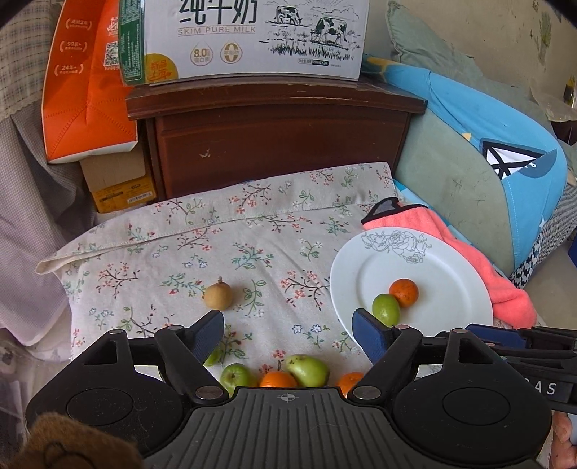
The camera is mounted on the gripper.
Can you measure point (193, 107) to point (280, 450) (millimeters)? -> The distance is about 327 millimeters.
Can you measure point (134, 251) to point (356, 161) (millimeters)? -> The distance is about 384 millimeters.
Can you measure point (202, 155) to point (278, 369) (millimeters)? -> The distance is about 280 millimeters.
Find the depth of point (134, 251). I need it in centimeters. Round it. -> It's roughly 30 centimeters from the lens.
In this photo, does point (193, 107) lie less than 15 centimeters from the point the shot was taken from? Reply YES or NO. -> NO
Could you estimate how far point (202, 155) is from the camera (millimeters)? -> 334 millimeters from the camera.
